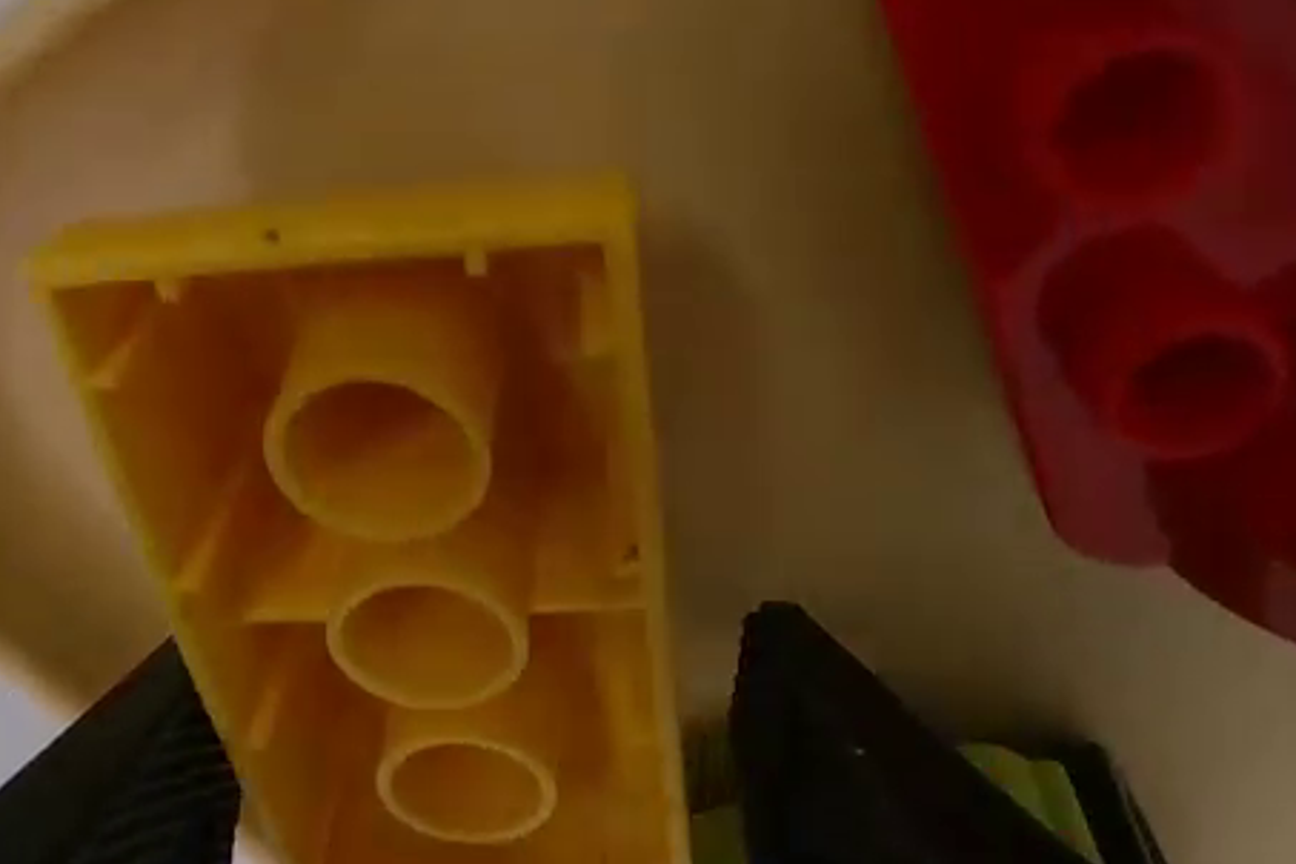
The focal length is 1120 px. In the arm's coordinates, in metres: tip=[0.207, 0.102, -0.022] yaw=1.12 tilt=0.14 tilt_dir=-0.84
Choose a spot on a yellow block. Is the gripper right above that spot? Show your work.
Yellow block: pixel (493, 573)
Spot straight below the gripper: (493, 673)
Error right in the picture ≈ 0.000 m
Error up in the picture ≈ 0.028 m
Picture right, in the arm's axes = (cos(yaw), sin(yaw)) = (cos(1.12), sin(1.12)) = (0.436, 0.900)
Picture up, in the arm's axes = (-sin(yaw), cos(yaw)) = (-0.900, 0.436)
Move = error right · picture right + error up · picture up = 0.000 · (0.436, 0.900) + 0.028 · (-0.900, 0.436) = (-0.025, 0.012) m
New position = tip + move = (0.207, 0.102) + (-0.025, 0.012) = (0.182, 0.114) m
Distance to move = √((-0.025)² + 0.012²) = 0.028 m
Lined up (within 0.02 m)? 0.028 ≥ 0.02, so no
